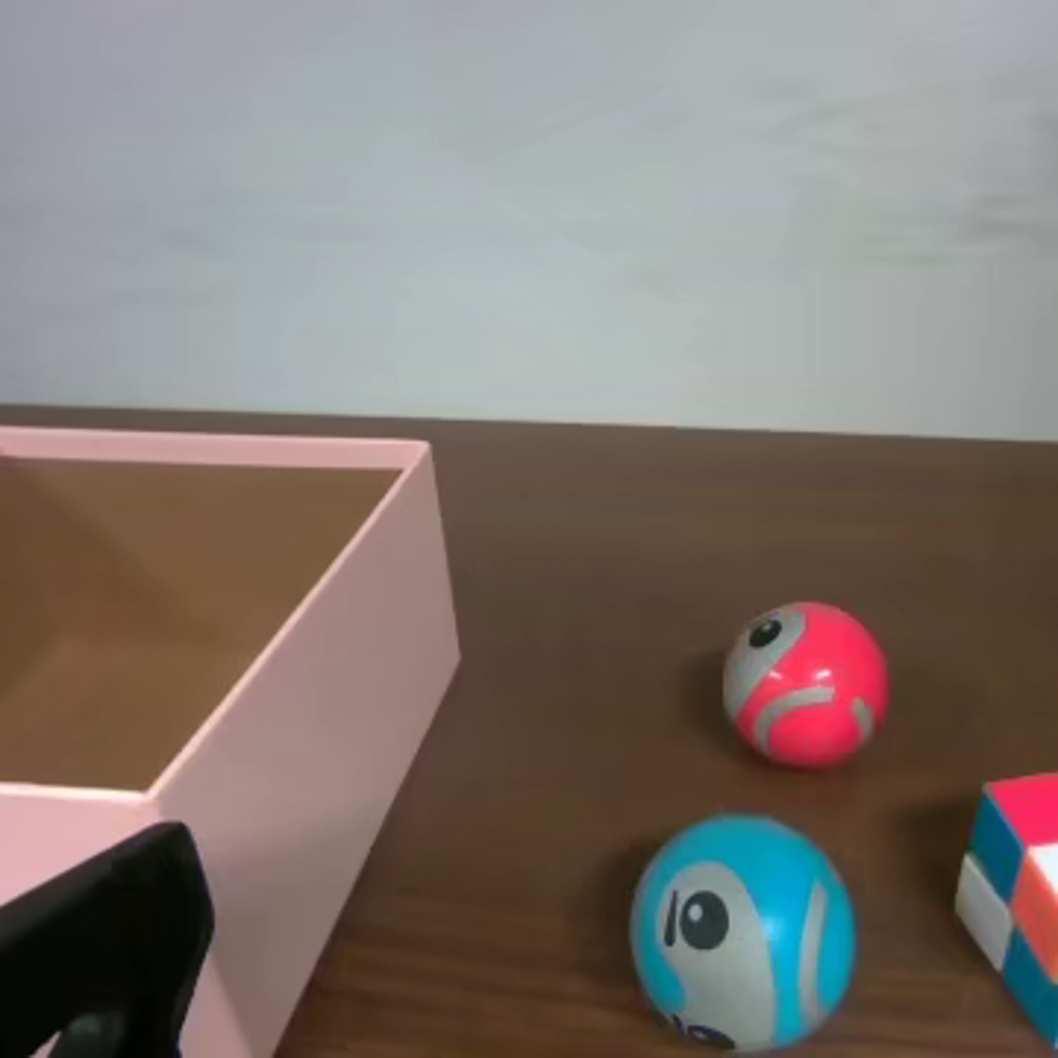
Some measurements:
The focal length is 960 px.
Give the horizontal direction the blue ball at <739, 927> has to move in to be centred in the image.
left
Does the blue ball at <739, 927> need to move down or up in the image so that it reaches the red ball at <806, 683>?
up
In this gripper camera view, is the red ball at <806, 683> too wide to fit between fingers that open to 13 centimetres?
no
